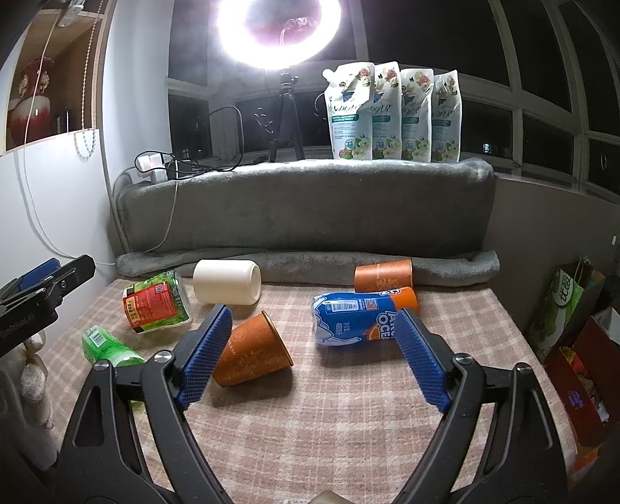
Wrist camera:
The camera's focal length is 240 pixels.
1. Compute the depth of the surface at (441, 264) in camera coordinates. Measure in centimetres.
Approximately 36.3 cm.
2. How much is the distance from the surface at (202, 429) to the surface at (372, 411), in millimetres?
Roughly 175 mm in a straight line.
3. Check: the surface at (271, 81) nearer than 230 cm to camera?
Yes
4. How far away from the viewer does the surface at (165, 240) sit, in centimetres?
48.7 cm or so.
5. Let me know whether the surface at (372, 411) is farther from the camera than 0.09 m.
Yes
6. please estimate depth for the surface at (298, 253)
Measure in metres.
I'd estimate 0.418 m.
